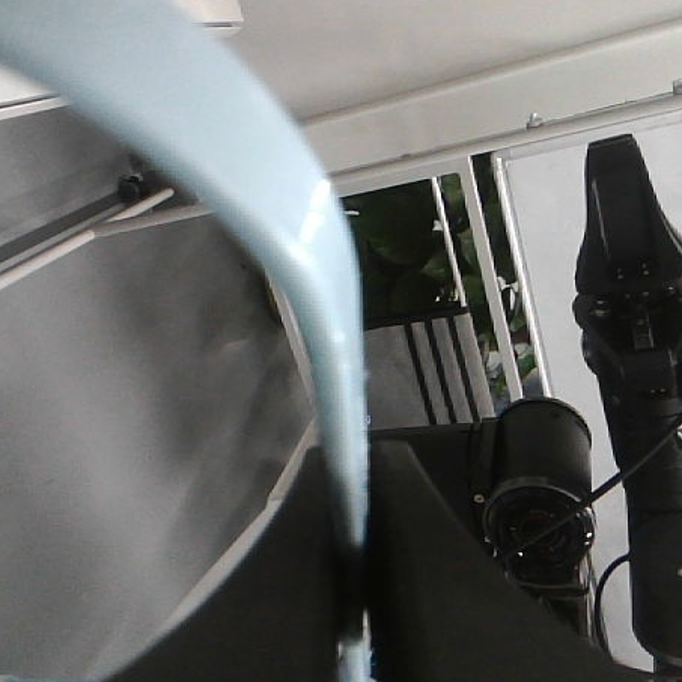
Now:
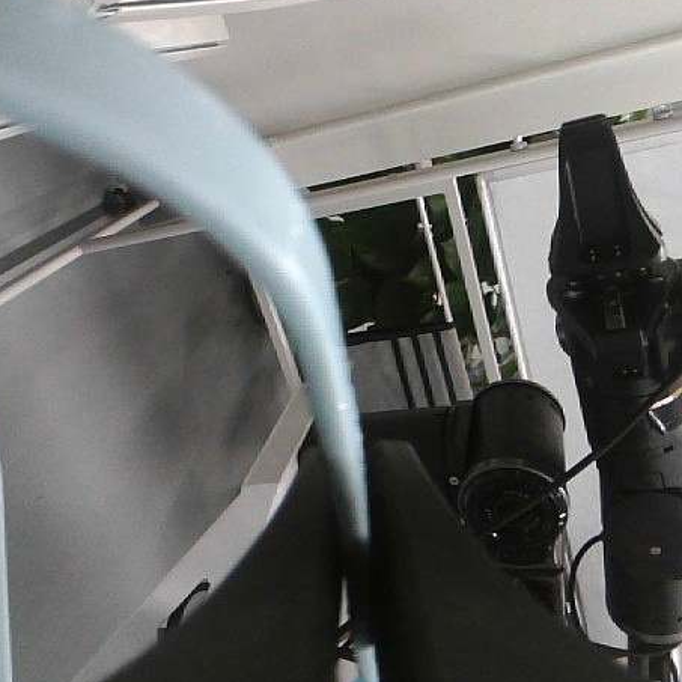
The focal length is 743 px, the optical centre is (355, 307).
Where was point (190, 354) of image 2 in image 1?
[203, 347]
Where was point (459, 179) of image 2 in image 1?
[474, 159]
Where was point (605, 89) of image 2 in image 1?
[625, 72]
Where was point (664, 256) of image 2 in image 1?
moved
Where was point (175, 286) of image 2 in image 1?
[189, 278]
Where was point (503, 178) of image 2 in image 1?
[519, 156]
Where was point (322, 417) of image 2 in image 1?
moved
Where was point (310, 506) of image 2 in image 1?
on the gripper
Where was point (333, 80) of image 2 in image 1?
[348, 65]
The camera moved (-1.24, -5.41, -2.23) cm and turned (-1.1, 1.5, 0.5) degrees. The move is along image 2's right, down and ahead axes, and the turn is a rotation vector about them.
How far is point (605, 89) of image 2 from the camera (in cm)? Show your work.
Match in image 1: (625, 72)
Lens distortion: small
With the camera's turn undone = (625, 72) rotated by (1.1, -1.5, -0.5) degrees = (603, 56)
Disparity in y = 56 − 89 = -33 px
Pixels from centre = 56 − 307 = -251 px
Depth = (focal length × move down − pixels from centre × move ahead) / disparity = (743 × (-5.41) − (-251) × (-2.23)) / (-33) = (-4019.63 − 559.73) / (-33) = -4579.36 / (-33) = 138.8 cm
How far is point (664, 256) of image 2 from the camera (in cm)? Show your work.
Match in image 1: it moved, so can't triangulate
Estimated depth ≈ 38.2 cm
